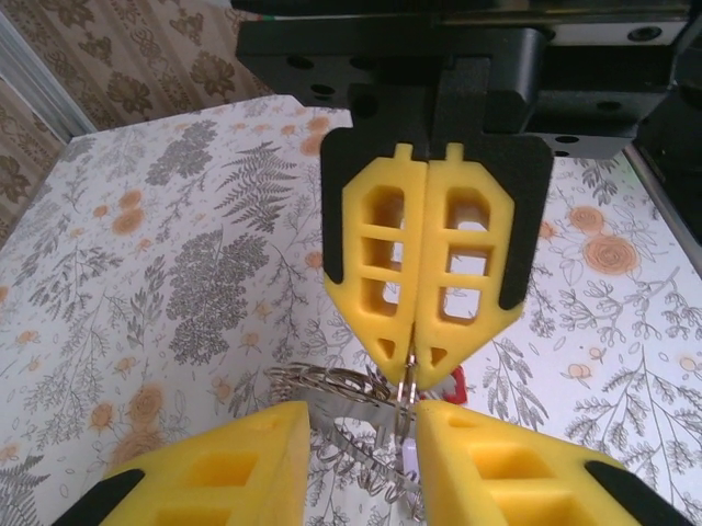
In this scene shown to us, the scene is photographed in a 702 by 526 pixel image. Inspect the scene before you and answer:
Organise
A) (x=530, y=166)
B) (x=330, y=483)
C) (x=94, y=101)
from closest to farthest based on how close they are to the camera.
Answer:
1. (x=530, y=166)
2. (x=330, y=483)
3. (x=94, y=101)

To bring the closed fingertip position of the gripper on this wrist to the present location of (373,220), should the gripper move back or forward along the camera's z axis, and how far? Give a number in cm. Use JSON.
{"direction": "forward", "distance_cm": 1.9}

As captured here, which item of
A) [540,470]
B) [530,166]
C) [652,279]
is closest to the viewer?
[540,470]

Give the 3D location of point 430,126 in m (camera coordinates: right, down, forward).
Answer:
(0.017, -0.031, 0.098)

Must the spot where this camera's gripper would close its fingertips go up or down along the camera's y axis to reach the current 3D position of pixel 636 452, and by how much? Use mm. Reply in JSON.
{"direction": "down", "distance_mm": 80}

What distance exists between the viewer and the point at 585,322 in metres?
0.31

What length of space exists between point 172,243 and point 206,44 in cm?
32.2

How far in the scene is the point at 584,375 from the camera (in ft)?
0.95

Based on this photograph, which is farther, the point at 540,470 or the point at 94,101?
the point at 94,101

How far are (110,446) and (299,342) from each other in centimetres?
16.8

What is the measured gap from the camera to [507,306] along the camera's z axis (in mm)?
101

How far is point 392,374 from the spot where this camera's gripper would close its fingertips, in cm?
2.4

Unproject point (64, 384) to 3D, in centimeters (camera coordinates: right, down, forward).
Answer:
(-25.9, 10.7, 37.7)

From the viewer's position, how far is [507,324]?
4.08 inches

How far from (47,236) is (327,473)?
0.46 meters

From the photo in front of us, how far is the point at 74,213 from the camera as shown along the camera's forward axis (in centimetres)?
53.3

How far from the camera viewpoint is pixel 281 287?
39.1 cm

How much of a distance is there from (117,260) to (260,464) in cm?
46.5

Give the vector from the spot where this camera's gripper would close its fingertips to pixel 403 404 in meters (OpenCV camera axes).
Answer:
(0.012, 0.005, 0.025)

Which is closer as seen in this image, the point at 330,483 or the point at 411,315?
the point at 411,315

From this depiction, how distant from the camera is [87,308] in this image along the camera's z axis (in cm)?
42.7

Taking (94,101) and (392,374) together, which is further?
(94,101)

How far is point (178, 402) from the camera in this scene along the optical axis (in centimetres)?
34.2

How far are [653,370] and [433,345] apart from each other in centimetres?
25.3

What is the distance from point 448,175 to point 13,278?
1.843 feet

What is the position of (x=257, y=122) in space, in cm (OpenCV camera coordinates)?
(-13.0, -18.9, 56.8)

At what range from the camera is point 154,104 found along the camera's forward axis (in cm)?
67.5
